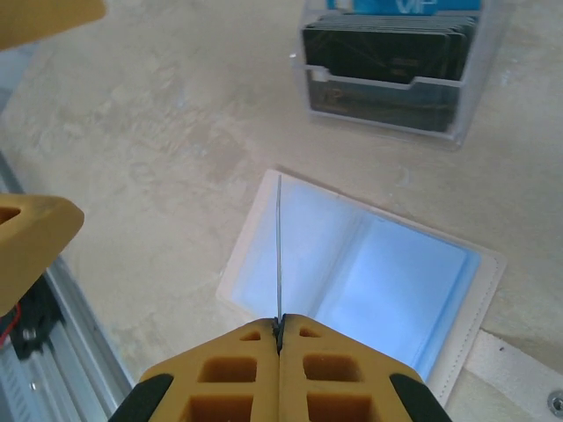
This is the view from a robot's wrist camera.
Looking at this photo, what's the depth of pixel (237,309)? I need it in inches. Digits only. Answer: 10.0
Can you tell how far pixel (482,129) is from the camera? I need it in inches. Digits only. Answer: 7.9
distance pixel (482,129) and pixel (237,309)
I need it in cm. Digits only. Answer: 19.9
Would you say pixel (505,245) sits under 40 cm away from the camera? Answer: yes
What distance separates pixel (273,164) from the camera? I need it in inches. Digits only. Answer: 10.4
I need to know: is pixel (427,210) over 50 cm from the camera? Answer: no
